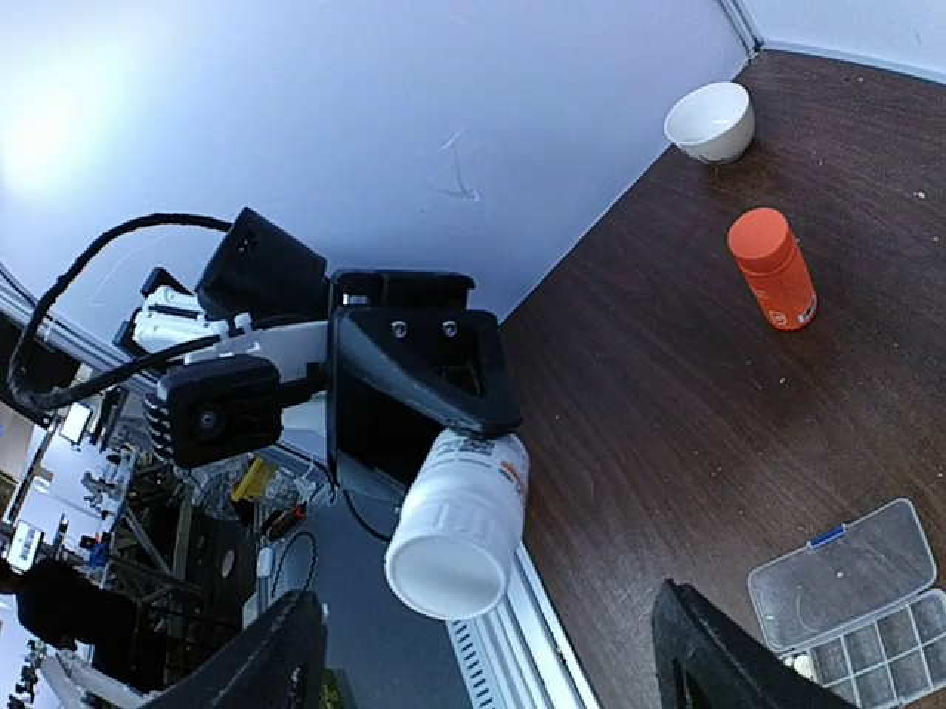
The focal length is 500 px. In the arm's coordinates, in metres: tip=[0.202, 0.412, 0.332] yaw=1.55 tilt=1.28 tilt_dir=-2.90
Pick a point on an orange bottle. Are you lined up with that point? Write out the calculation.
Orange bottle: at (763, 244)
Where the gripper would land if lowered straight down: (782, 659)
Gap right in the image ≈ 0.106 m (measured in the arm's xy plane; from this camera angle, the point appears left of the landing spot)
Gap up in the image ≈ 0.259 m
Image right, in the arm's axes = (cos(yaw), sin(yaw)) = (cos(1.55), sin(1.55)) = (0.021, 1.000)
Image up, in the arm's axes = (-sin(yaw), cos(yaw)) = (-1.000, 0.021)
Move = gap right × image right + gap up × image up = 0.106 × (0.021, 1.000) + 0.259 × (-1.000, 0.021) = (-0.257, 0.111) m
New position = tip + move = (0.202, 0.412) + (-0.257, 0.111) = (-0.055, 0.523) m
Distance to move = √((-0.257)² + 0.111²) = 0.280 m
Lined up (within 0.02 m)? 0.280 ≥ 0.02, so no
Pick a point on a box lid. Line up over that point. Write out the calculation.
Box lid: at (859, 569)
Where the gripper would land if lowered straight down: (782, 659)
Gap right in the image ≈ 0.070 m
Gap up in the image ≈ 0.042 m
Image right, in the arm's axes = (cos(yaw), sin(yaw)) = (cos(1.55), sin(1.55)) = (0.021, 1.000)
Image up, in the arm's axes = (-sin(yaw), cos(yaw)) = (-1.000, 0.021)
Move = gap right × image right + gap up × image up = 0.070 × (0.021, 1.000) + 0.042 × (-1.000, 0.021) = (-0.041, 0.071) m
New position = tip + move = (0.202, 0.412) + (-0.041, 0.071) = (0.161, 0.483) m
Distance to move = √((-0.041)² + 0.071²) = 0.082 m
Lined up before the move (within 0.02 m)? 0.082 ≥ 0.02, so no
